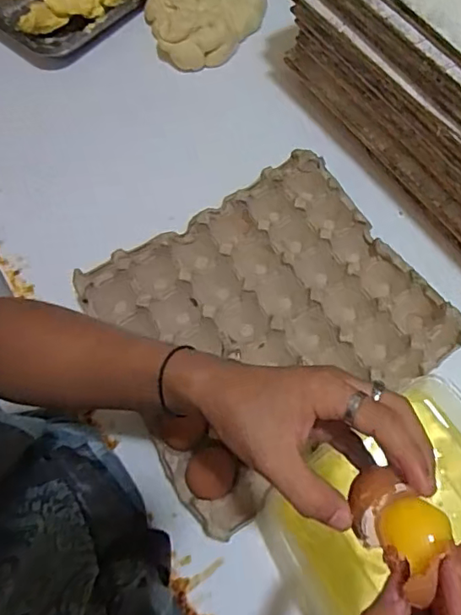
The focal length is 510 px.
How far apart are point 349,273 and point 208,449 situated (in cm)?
21.9

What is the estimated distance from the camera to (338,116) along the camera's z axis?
0.629m

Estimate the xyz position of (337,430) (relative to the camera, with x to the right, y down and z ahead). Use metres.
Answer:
(0.069, 0.073, 0.339)

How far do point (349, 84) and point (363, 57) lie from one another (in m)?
0.089

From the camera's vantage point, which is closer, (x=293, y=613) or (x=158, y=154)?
(x=293, y=613)

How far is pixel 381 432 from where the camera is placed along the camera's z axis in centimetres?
28.1

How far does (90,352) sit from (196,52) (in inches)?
19.89

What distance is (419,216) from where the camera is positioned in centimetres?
60.6

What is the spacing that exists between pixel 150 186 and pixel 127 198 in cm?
8.3

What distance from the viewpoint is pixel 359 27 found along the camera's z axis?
1.568 feet

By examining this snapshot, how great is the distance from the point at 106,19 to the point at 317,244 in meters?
0.496

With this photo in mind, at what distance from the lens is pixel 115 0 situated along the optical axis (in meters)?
0.752

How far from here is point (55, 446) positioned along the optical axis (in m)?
0.476

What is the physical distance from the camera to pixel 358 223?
57.2 cm

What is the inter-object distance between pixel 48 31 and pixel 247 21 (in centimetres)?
31.2

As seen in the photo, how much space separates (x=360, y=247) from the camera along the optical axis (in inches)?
23.09

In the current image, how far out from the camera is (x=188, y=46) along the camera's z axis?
2.264 feet

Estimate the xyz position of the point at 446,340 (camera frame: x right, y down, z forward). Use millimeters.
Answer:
(225, 32, 524)

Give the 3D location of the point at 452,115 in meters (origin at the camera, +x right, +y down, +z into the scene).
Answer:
(0.213, -0.183, 0.441)
